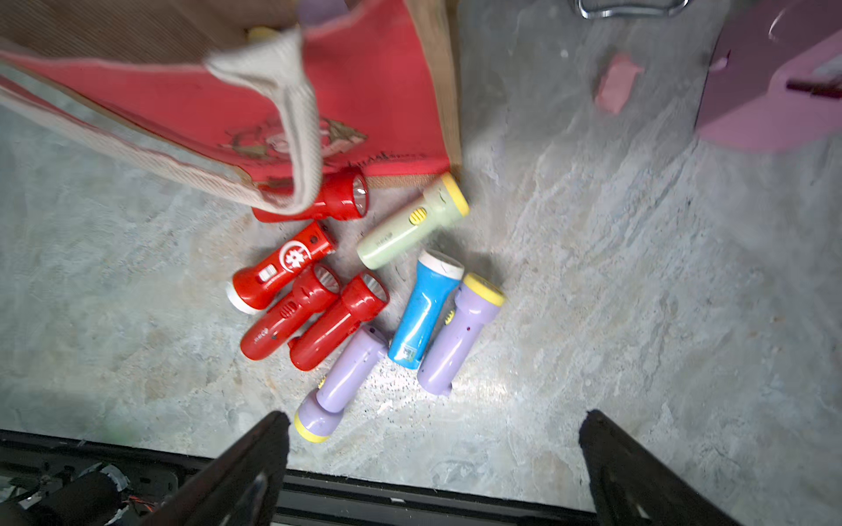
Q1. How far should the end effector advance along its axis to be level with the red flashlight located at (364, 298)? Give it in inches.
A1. 7.5 in

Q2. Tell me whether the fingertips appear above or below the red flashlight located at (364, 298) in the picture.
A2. Below

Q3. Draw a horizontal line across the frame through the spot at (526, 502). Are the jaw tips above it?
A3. Yes

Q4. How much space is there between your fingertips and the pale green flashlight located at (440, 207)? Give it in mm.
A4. 221 mm

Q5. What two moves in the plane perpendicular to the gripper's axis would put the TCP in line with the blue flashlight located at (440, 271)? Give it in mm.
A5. 11 mm to the right, 51 mm down

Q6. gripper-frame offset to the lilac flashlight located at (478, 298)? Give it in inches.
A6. 1.9 in to the right, 2.9 in down, 7.1 in forward

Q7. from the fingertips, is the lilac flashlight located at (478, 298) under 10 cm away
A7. No

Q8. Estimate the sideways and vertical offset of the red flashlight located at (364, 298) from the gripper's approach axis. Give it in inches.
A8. 2.6 in to the left, 3.1 in down

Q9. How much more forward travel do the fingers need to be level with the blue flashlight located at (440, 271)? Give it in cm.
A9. 19.3 cm

